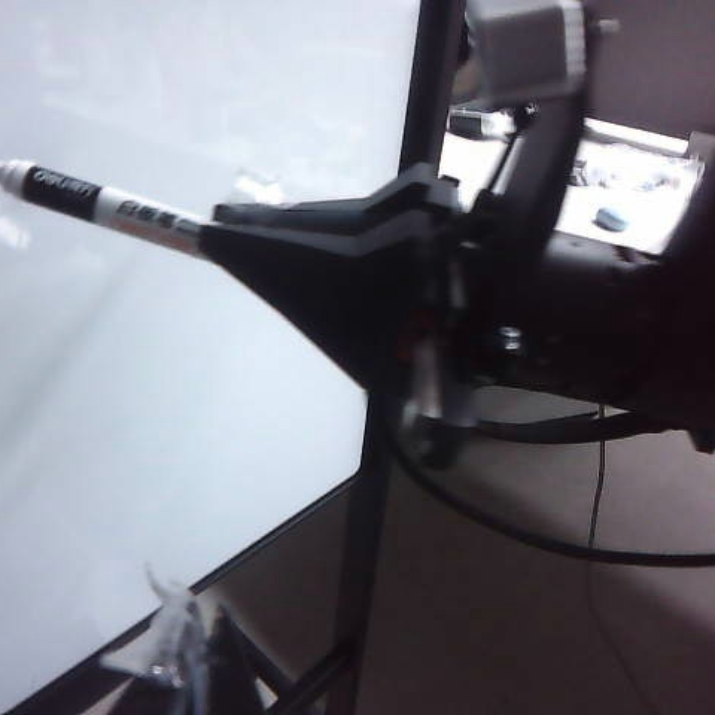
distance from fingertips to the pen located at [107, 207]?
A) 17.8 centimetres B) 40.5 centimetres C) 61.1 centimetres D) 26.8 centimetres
A
